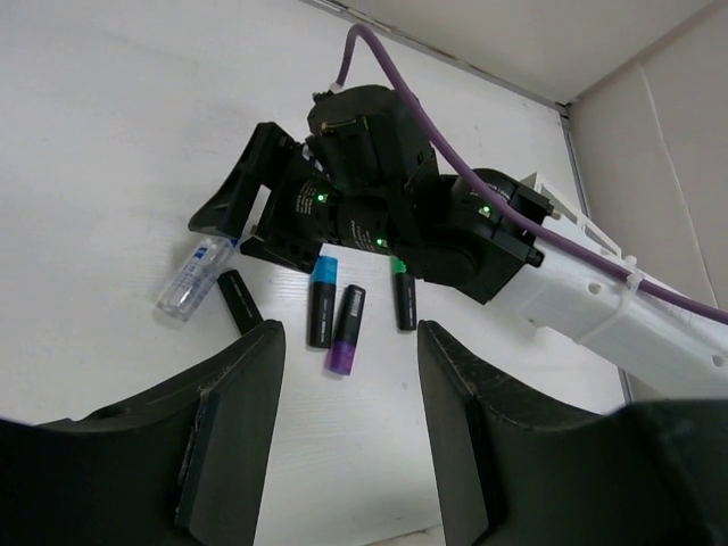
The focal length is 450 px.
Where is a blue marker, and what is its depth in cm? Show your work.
Position in the image: (322, 298)
Edges: (318, 347), (325, 257)
Apparent size = √((325 − 318)² + (347 − 257)²) = 90 px
True size ≈ 10.3 cm
Depth = focal length × true size ÷ apparent size = 450 × 10.3 ÷ 90 = 51.5 cm
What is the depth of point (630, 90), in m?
0.858
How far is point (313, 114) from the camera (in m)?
0.285
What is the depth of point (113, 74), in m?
0.453
